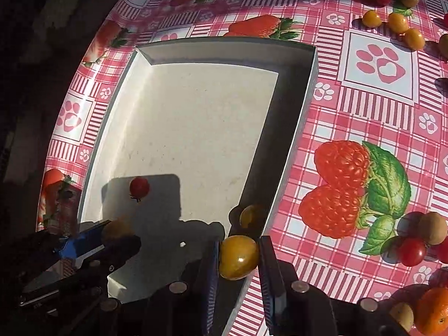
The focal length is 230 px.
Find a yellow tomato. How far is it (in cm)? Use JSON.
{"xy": [238, 257], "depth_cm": 10.5}
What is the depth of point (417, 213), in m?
0.138
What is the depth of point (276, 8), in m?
0.200
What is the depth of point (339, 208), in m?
0.164
